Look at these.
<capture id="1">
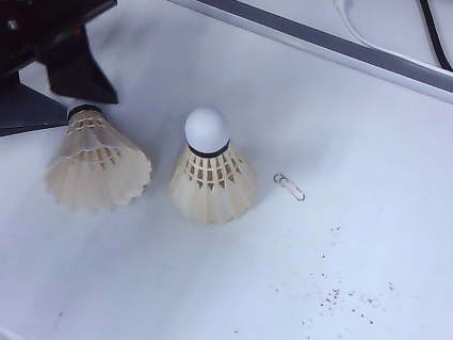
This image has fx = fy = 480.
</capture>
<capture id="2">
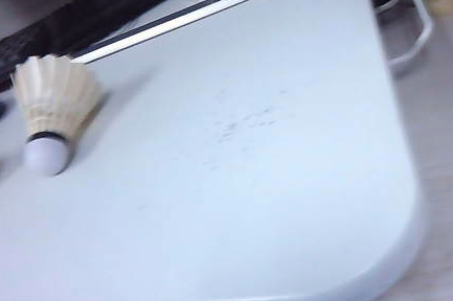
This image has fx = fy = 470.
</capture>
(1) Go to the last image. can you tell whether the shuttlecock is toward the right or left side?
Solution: left
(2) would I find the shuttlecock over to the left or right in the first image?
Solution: left
